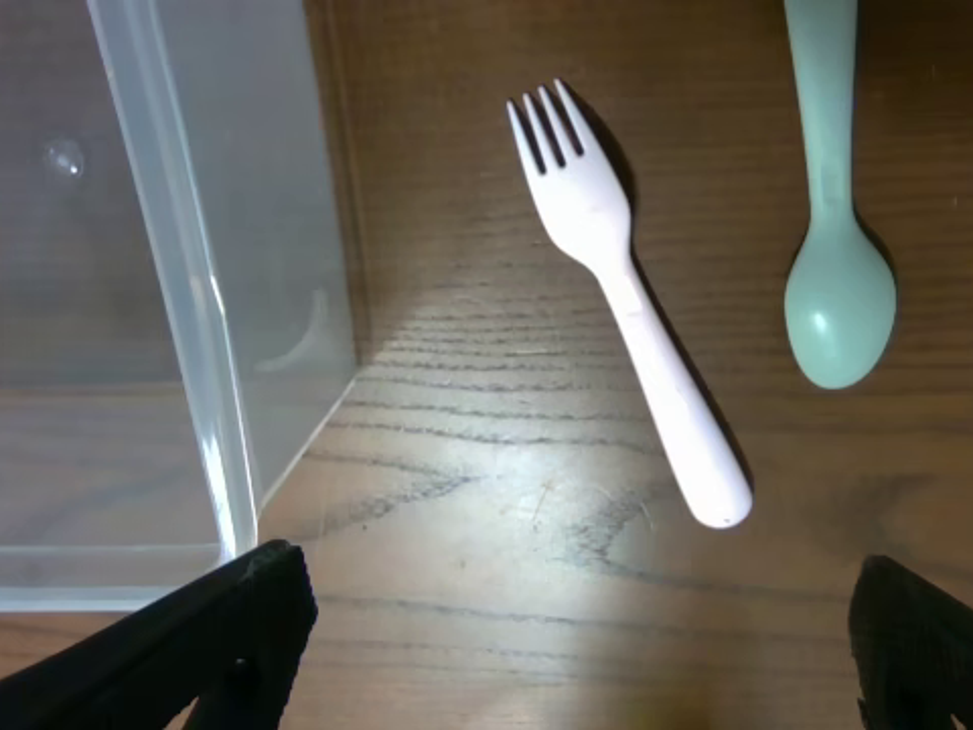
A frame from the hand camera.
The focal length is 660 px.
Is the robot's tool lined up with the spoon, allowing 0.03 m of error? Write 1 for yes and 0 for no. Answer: 0
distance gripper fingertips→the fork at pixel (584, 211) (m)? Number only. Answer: 0.127
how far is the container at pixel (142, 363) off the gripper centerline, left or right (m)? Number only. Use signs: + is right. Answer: -0.152
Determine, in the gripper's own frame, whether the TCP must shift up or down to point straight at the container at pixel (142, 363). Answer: down
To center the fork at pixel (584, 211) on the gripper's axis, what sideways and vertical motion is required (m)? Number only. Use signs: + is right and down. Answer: 0.003, -0.031
